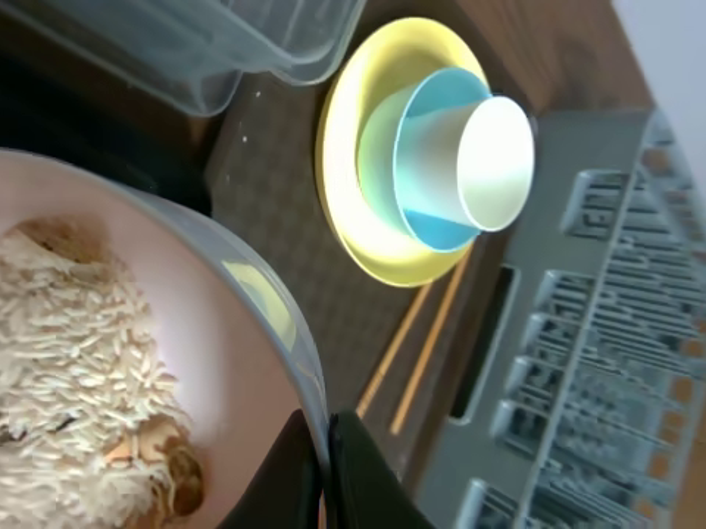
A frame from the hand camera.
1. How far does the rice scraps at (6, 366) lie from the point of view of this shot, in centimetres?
Around 11.0 centimetres
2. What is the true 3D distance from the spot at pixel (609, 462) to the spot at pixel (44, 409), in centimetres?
Around 76.9 centimetres
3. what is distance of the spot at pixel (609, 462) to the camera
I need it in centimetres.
Around 69.6 centimetres
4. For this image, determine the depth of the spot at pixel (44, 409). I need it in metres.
Around 0.112 metres
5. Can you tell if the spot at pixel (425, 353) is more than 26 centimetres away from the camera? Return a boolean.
True
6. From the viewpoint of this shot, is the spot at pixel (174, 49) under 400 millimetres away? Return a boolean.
True
